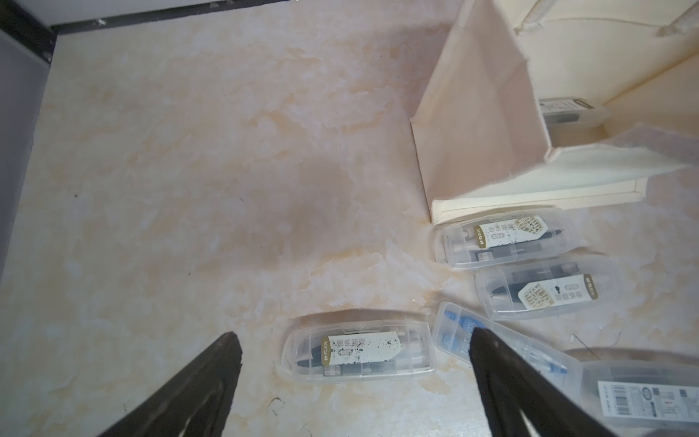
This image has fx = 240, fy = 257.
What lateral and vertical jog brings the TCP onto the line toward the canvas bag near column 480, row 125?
right: 91 mm, up: 60 mm
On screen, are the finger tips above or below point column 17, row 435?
above
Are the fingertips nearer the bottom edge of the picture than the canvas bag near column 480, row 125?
yes
